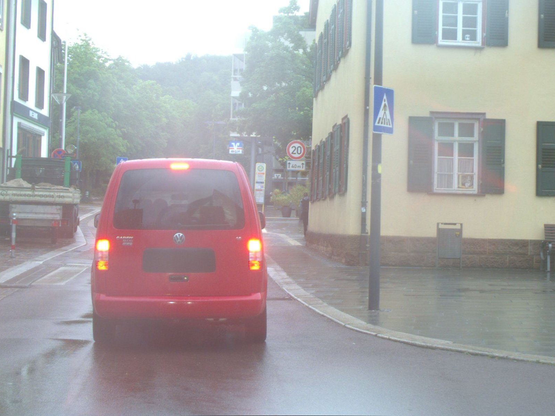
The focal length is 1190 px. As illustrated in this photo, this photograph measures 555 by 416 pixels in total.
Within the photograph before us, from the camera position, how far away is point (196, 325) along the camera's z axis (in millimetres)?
11841

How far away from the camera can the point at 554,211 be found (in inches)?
962

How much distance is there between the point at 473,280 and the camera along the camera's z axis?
24.3 meters

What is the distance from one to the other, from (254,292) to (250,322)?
0.92 feet

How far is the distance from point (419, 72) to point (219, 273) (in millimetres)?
14170

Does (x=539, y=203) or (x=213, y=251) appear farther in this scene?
(x=539, y=203)

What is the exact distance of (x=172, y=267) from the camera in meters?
11.0

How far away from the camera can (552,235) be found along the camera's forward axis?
24.4 m

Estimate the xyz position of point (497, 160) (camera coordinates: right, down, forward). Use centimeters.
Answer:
(451, -97, 2441)

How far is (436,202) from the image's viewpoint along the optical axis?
24.4 metres

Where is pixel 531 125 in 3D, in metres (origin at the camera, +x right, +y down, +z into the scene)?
(5.24, -1.69, 24.51)

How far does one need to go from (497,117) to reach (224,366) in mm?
14863

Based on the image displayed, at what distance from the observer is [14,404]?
28.5 ft

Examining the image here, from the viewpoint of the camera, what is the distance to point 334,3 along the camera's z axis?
3331cm

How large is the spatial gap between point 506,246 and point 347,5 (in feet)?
25.8

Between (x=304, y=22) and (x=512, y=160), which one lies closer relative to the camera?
(x=512, y=160)

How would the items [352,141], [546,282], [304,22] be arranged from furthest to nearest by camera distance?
[304,22] → [352,141] → [546,282]

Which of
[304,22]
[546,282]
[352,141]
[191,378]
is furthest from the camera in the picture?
[304,22]

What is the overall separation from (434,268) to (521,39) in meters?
5.03

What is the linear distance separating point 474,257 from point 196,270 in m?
14.0

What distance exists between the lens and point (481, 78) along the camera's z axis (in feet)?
80.4

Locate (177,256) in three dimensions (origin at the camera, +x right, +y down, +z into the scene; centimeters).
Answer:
(-93, 45, 1103)

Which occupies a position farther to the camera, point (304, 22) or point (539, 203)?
point (304, 22)
